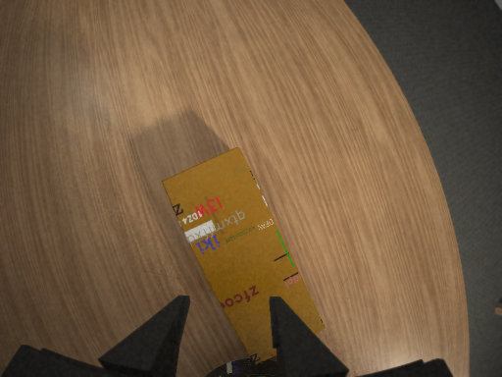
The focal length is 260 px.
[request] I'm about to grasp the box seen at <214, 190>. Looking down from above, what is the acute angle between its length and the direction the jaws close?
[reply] ~65 deg
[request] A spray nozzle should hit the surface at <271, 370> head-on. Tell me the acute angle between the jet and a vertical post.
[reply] ~90 deg
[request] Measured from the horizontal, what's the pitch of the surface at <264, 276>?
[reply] ~0 deg
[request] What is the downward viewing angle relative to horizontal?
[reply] ~80 deg
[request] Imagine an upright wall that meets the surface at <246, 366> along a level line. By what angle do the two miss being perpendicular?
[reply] ~90 deg
